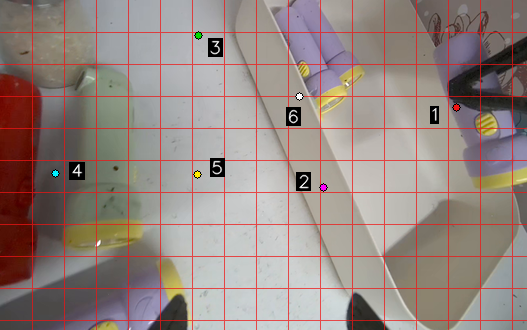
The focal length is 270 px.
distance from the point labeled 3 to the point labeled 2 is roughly 200 mm
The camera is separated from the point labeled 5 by 244 mm.
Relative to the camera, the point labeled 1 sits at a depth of 229 mm.
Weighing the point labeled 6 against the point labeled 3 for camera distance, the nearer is the point labeled 6.
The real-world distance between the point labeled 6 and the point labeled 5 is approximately 111 mm.
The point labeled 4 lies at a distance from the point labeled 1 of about 323 mm.
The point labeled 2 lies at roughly 241 mm from the camera.
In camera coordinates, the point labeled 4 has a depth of 197 mm.
